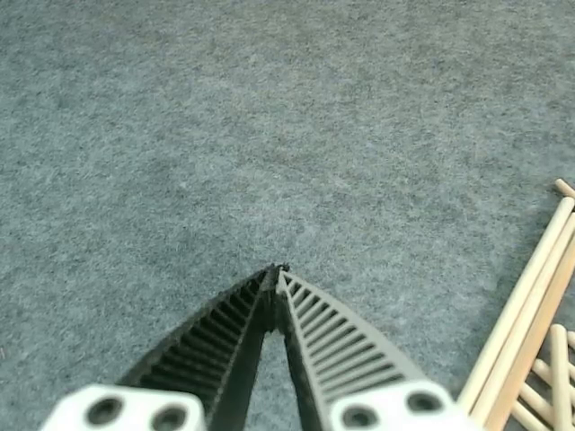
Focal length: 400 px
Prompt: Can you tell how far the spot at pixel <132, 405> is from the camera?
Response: The camera is 7.4 centimetres from the spot at pixel <132, 405>.

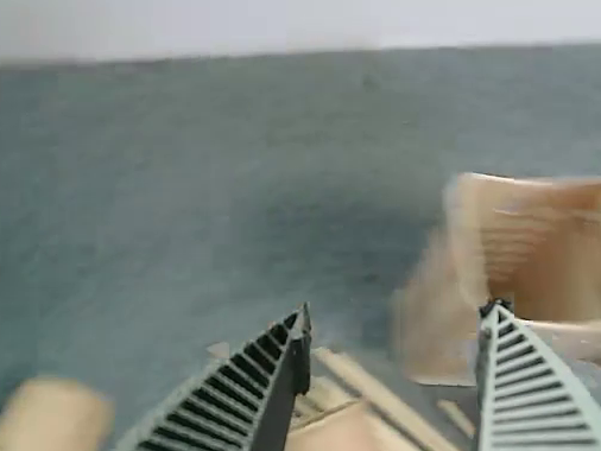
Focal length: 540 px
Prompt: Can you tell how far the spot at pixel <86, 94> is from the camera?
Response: The camera is 46.8 centimetres from the spot at pixel <86, 94>.

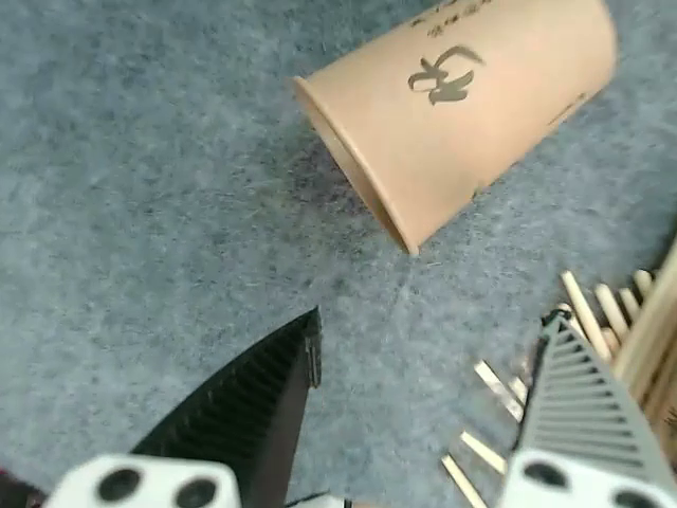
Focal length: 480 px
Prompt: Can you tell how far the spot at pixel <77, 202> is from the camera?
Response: The camera is 21.2 centimetres from the spot at pixel <77, 202>.

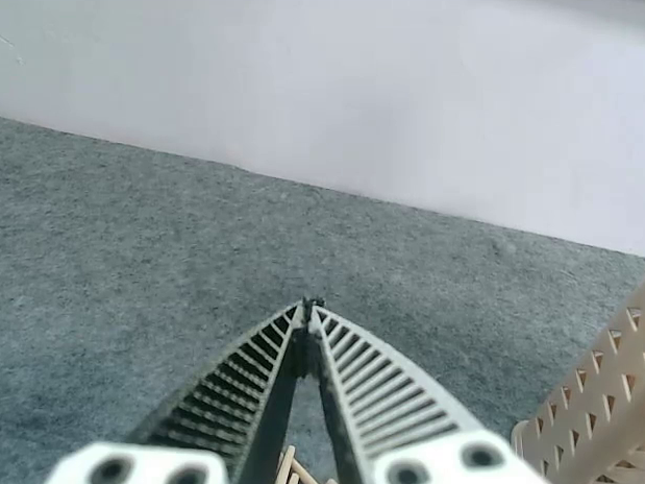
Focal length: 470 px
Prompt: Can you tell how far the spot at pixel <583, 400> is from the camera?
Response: The camera is 23.7 centimetres from the spot at pixel <583, 400>.

